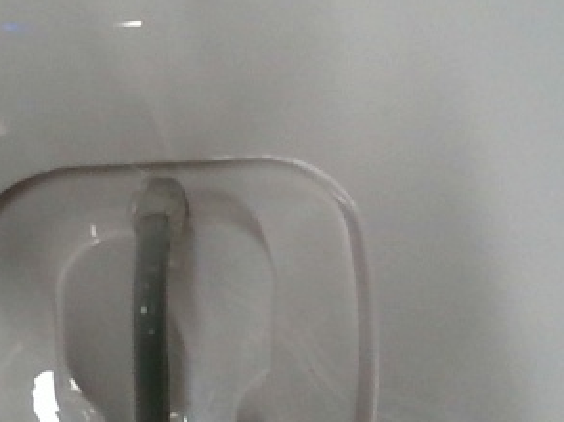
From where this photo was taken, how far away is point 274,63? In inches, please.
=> 6.0 inches.
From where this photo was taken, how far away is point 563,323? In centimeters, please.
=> 19.6 centimeters.
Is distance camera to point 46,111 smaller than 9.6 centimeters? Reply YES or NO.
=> NO.
